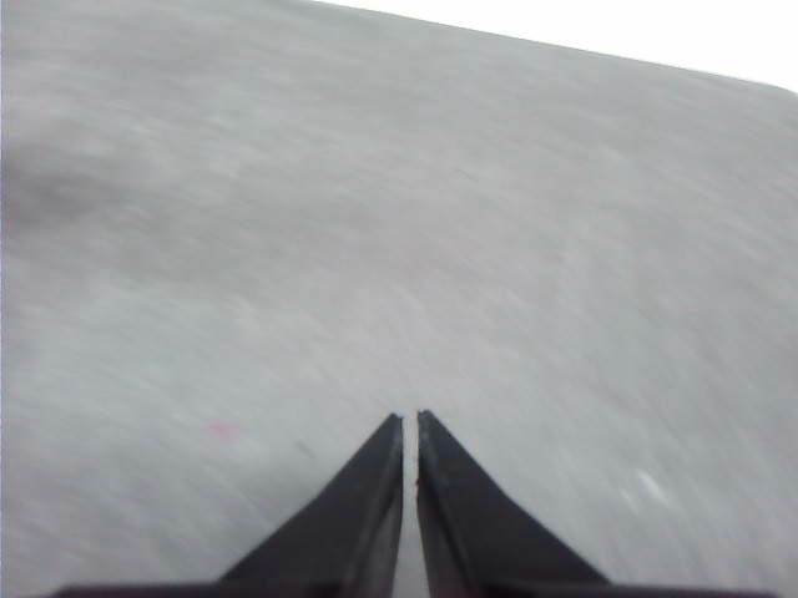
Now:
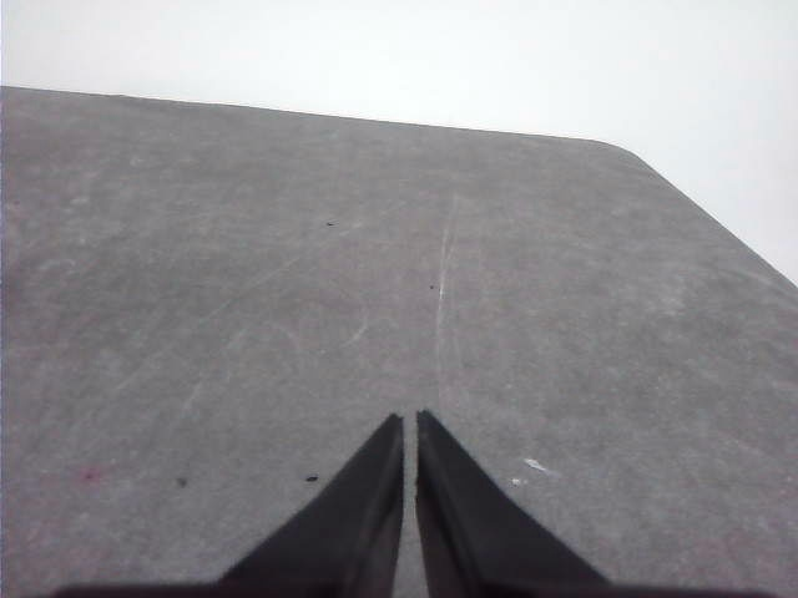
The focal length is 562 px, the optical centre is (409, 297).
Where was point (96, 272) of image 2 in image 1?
[233, 206]
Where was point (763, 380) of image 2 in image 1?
out of view
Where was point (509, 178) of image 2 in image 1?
[663, 126]
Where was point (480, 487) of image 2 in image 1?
on the gripper
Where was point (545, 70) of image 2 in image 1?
out of view
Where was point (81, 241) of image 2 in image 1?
[220, 169]
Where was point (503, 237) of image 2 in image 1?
[647, 204]
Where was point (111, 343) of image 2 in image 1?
[244, 287]
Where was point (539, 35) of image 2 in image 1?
out of view
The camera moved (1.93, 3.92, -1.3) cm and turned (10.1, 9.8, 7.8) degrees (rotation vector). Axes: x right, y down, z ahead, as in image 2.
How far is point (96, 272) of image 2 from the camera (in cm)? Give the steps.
Match in image 1: (233, 206)
Lens distortion: small
Corrected for the turn = (233, 206) rotated by (-10.1, -9.8, -7.8) degrees = (118, 336)
Parallax in y = 336 − 272 = 64 px
Pixels from centre = 336 − 297 = 39 px
Depth = (focal length × move down − pixels from centre × move ahead) / parallax = (562 × 3.92 − 39 × (-1.3)) / 64 = (2203.04 − (-50.7)) / 64 = 2253.74 / 64 = 35.2 cm
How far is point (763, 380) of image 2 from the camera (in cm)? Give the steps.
Match in image 1: out of view, so can't triangulate
Depth by eye ≈ 34.6 cm
